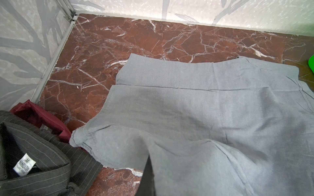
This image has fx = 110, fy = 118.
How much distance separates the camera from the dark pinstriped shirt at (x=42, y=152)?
about 0.209 m

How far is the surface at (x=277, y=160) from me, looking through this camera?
about 0.225 m

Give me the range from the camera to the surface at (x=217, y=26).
about 0.416 m

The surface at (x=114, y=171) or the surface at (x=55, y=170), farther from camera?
the surface at (x=114, y=171)

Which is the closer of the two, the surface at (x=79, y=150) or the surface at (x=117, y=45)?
the surface at (x=79, y=150)

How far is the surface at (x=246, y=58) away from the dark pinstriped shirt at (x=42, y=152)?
about 0.579 m

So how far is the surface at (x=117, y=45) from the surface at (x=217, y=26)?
about 0.379 m

